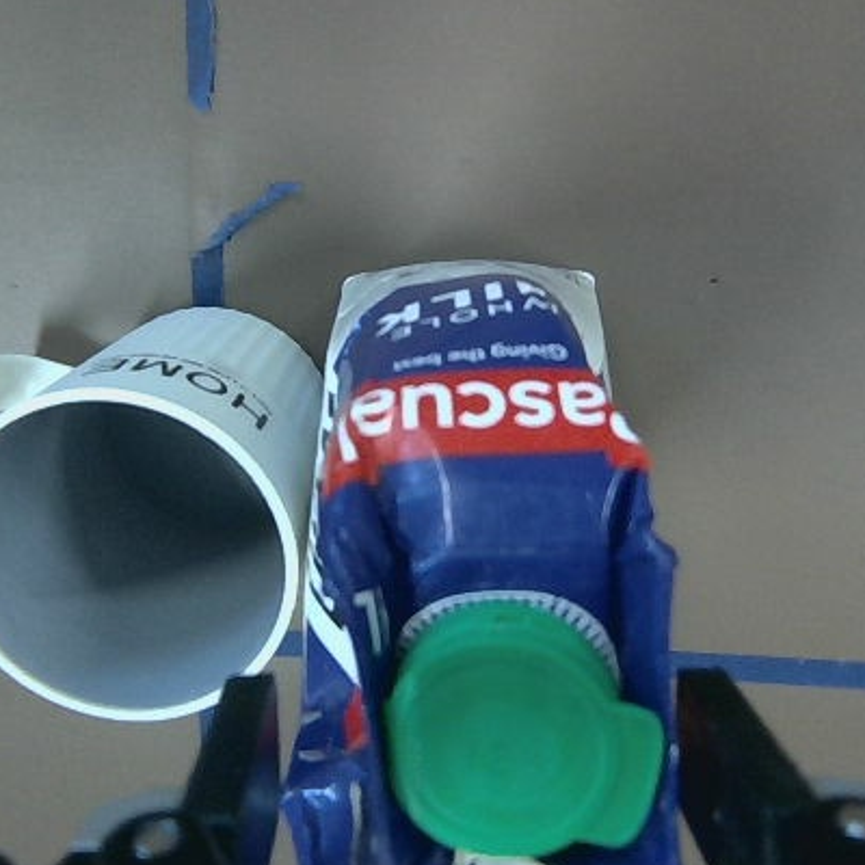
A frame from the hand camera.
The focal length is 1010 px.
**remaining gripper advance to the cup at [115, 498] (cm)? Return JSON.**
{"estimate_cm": 14.8}

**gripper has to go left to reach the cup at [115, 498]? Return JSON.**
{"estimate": true}

